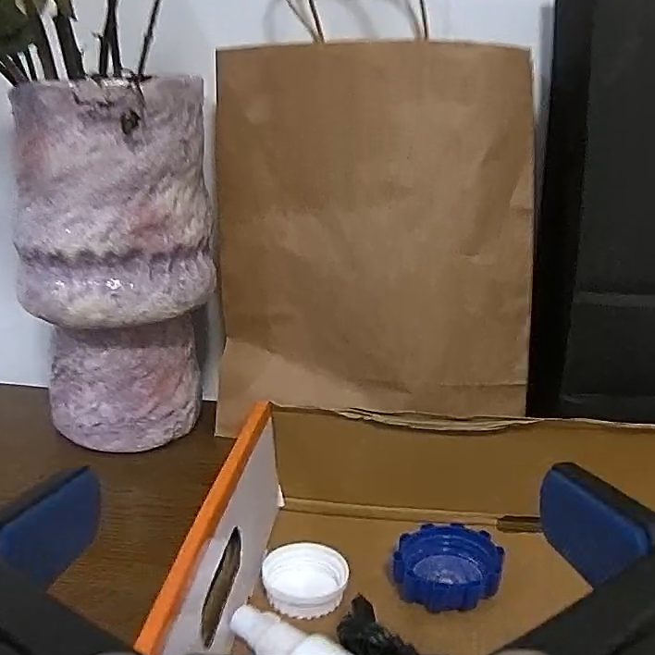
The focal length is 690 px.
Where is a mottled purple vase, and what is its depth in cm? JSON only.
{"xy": [112, 256], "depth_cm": 39.0}
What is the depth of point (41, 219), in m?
0.387
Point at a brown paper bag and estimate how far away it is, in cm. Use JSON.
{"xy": [377, 228], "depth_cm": 43.0}
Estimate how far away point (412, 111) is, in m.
0.415
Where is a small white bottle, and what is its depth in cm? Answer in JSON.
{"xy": [275, 632], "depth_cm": 26.3}
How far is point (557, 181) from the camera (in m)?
0.427
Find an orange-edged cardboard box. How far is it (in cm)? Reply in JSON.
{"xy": [248, 476], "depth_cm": 32.2}
